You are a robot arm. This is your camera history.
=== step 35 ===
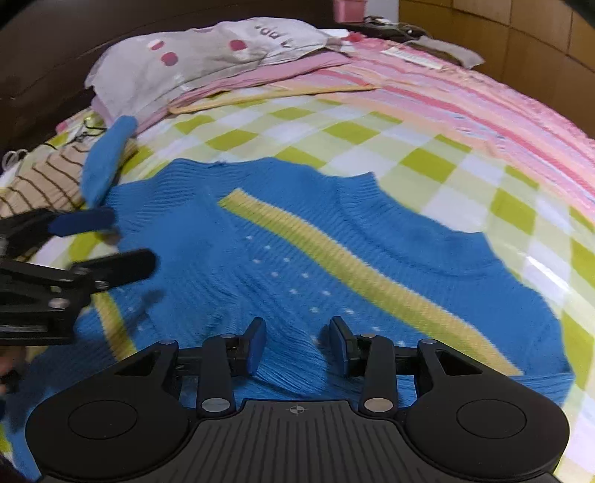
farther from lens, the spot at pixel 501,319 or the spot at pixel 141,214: The spot at pixel 141,214
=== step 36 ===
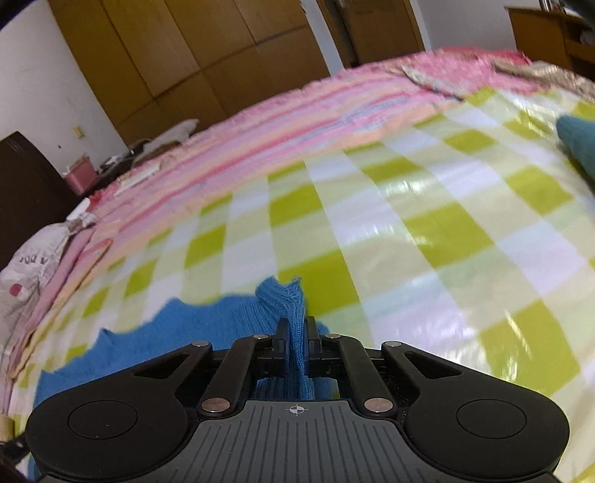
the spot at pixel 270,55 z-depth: 62.5 inches
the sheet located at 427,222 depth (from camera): 8.1 inches
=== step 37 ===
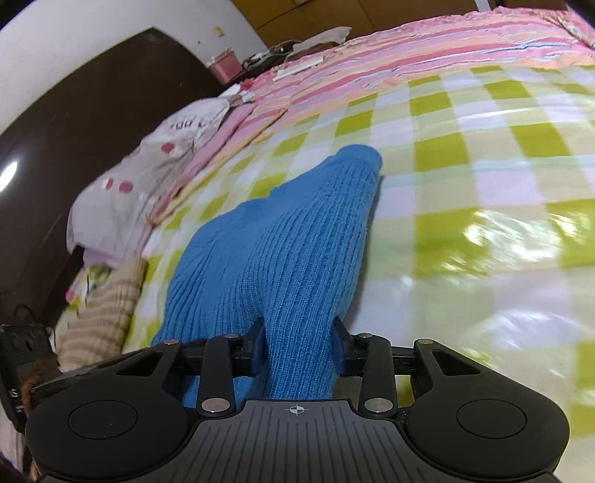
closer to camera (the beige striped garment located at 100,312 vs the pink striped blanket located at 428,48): The beige striped garment
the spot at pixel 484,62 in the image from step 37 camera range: 11.8 inches
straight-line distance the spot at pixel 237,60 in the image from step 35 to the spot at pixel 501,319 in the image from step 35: 25.1 inches
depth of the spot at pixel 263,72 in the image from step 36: 65.5 inches
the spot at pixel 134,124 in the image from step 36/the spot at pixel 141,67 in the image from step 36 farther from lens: The spot at pixel 134,124 in the image from step 36
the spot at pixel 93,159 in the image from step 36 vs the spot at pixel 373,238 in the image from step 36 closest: The spot at pixel 373,238 in the image from step 36
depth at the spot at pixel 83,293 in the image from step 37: 23.0 inches
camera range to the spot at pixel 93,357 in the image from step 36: 9.0 inches
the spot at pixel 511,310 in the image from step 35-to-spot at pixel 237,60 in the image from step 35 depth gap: 12.9 inches
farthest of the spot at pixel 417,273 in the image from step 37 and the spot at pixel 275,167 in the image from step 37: The spot at pixel 275,167 in the image from step 37
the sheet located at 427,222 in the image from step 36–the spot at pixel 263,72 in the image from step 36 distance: 78.0 inches
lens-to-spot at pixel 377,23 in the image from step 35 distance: 39.6 inches
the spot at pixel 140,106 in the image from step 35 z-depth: 15.3 inches
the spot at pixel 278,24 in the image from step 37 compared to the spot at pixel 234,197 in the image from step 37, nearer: The spot at pixel 234,197 in the image from step 37
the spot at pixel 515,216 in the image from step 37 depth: 6.2 inches
